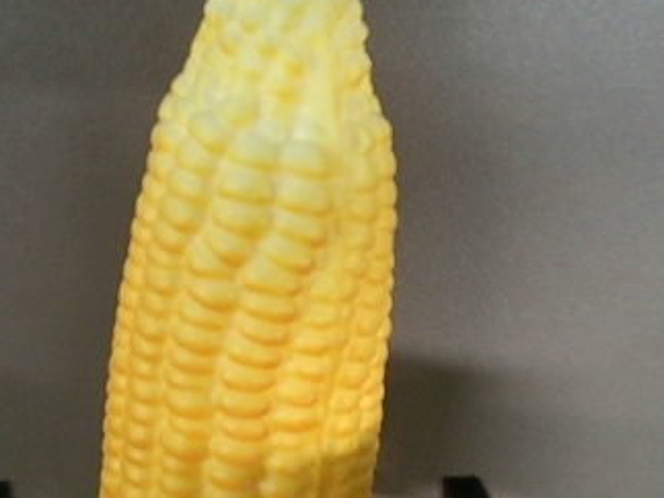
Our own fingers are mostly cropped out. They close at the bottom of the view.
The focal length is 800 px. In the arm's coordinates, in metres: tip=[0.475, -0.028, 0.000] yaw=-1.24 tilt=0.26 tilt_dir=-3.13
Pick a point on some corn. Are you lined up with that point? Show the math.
Corn: at (243, 416)
Spot straight below the gripper: (230, 494)
Gap right in the picture ≈ 0.008 m
Gap up in the picture ≈ 0.046 m
Picture right, in the arm's axes = (cos(yaw), sin(yaw)) = (cos(-1.24), sin(-1.24)) = (0.325, -0.946)
Picture up, in the arm's axes = (-sin(yaw), cos(yaw)) = (0.946, 0.325)
Move = gap right · picture right + gap up · picture up = 0.008 · (0.325, -0.946) + 0.046 · (0.946, 0.325) = (0.046, 0.007) m
Goal = tip + move = (0.475, -0.028) + (0.046, 0.007) = (0.521, -0.021) m
Distance to move = √(0.046² + 0.007²) = 0.047 m
Lined up (within 0.02 m)? 0.047 ≥ 0.02, so no
